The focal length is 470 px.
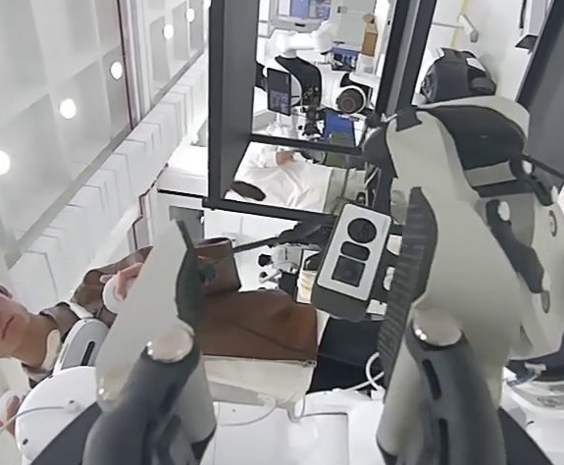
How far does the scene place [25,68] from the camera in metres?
3.682

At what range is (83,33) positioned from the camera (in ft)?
13.786

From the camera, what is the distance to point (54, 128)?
161.63 inches

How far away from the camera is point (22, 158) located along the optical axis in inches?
150.22

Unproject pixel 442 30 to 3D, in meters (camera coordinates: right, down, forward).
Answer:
(0.944, -1.178, 2.631)

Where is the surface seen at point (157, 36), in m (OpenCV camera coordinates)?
(-1.315, -2.047, 4.916)

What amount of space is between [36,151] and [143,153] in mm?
949

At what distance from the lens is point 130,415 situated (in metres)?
0.078

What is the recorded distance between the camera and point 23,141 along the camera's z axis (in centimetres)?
380.0

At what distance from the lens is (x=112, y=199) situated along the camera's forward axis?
172.90 inches

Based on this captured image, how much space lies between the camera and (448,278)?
95 mm

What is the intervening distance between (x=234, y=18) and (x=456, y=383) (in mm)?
781

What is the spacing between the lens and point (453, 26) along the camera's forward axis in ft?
8.261

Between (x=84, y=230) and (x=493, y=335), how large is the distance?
4411 mm

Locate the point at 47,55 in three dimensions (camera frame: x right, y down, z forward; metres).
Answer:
(-1.920, -1.439, 3.865)
